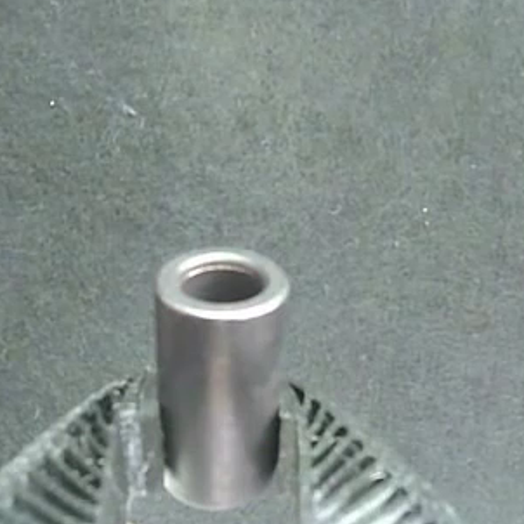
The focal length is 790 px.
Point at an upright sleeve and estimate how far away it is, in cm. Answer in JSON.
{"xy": [222, 365], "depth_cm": 11.3}
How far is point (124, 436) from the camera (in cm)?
11.4
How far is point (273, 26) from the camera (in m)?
0.23
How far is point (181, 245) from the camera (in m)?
0.22
